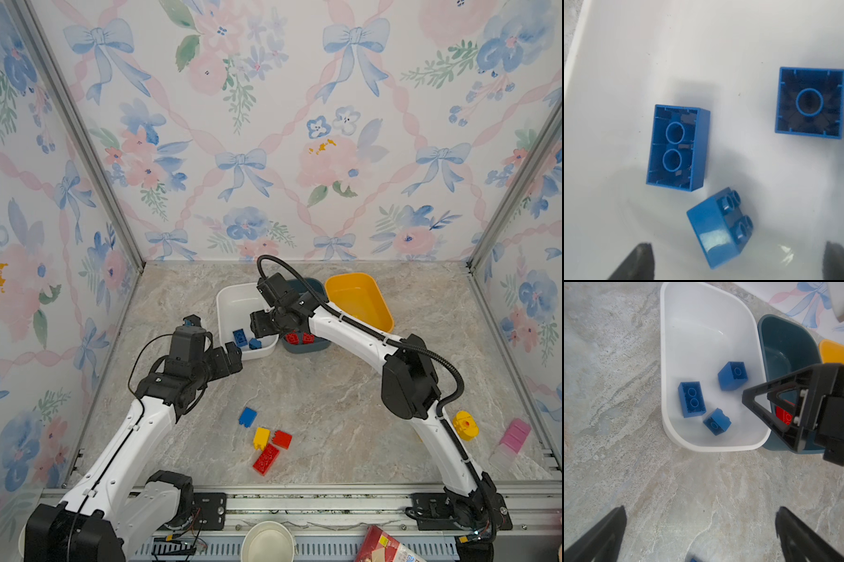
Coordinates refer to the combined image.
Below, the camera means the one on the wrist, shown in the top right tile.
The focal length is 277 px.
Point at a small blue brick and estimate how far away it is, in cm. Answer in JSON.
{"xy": [721, 227], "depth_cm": 15.1}
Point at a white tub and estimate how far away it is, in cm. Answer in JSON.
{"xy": [770, 4], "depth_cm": 19.0}
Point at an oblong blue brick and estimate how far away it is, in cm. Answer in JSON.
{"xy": [678, 152], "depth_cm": 17.9}
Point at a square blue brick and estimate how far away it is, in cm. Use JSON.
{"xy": [809, 103], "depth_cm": 14.0}
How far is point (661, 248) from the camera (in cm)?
18.7
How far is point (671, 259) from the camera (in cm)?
18.1
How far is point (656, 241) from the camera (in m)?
0.190
